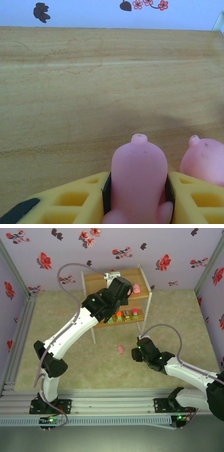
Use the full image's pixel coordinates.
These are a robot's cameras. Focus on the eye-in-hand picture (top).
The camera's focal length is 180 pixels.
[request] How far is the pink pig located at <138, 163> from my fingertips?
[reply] It measures 1.3 cm.
